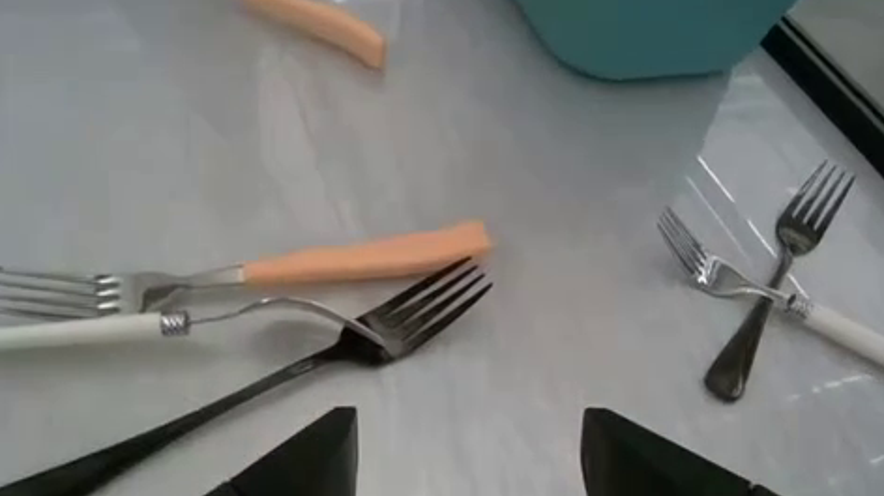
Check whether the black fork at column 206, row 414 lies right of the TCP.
No
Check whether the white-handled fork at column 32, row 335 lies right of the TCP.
No
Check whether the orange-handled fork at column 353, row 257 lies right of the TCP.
No
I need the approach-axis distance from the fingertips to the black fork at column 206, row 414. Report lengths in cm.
~10.3 cm
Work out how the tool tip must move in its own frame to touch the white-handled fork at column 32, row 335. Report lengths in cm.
Left by 15.1 cm, down by 2.4 cm and forward by 11.0 cm
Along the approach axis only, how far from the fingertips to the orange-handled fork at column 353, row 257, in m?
~0.158 m
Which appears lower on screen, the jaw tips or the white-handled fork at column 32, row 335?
The jaw tips
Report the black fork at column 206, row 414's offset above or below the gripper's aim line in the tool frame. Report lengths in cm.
Down by 5.2 cm
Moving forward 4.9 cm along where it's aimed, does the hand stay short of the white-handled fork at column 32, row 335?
Yes
